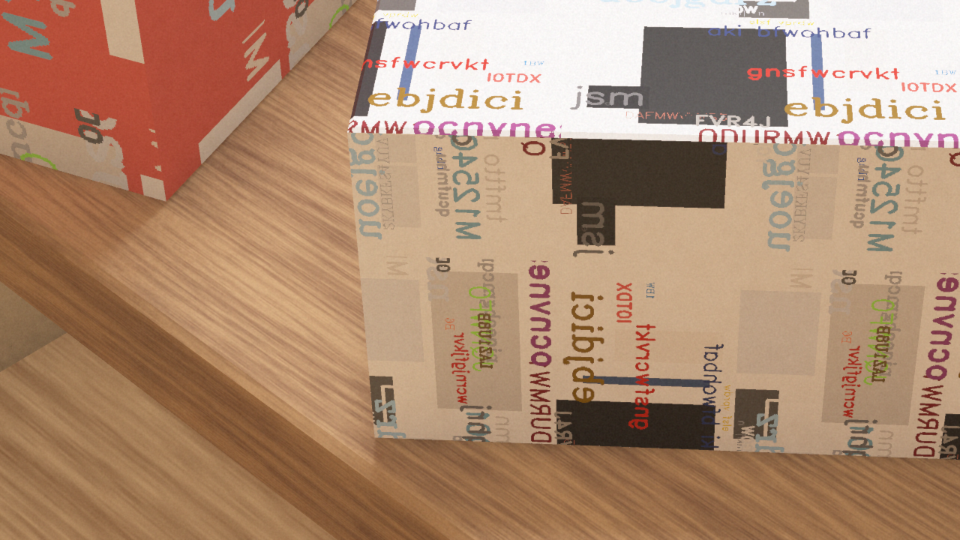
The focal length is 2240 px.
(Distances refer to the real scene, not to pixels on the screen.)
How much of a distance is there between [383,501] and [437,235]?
60 mm

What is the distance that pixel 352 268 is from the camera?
0.488 metres

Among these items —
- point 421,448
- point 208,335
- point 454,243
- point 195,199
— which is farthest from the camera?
point 195,199

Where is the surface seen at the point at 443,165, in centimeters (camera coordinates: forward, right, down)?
(40.0, -0.7, -1.9)

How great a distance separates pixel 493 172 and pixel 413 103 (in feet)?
0.063

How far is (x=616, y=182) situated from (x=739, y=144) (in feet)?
0.076

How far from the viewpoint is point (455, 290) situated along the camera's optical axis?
1.373ft

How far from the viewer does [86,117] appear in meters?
0.502

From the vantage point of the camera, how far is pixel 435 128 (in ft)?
1.299

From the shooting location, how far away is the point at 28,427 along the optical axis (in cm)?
141.0

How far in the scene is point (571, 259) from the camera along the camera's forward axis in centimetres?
41.1

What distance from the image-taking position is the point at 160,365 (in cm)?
48.7

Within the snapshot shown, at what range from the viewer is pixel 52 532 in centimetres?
133.8

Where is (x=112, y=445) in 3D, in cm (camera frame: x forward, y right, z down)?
(139.4, -22.9, 11.0)

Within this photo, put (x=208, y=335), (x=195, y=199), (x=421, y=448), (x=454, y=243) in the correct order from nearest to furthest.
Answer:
(x=454, y=243) < (x=421, y=448) < (x=208, y=335) < (x=195, y=199)

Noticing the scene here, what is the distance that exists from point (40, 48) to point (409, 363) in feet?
0.408

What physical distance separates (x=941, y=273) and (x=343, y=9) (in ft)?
0.681

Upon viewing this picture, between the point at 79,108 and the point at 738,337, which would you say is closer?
the point at 738,337

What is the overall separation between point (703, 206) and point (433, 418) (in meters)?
0.075

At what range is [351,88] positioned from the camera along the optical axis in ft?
1.772

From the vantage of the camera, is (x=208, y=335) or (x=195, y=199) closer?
(x=208, y=335)

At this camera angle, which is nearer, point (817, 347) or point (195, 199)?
point (817, 347)

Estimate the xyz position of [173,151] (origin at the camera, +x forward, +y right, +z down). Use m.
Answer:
(0.504, -0.069, -0.027)
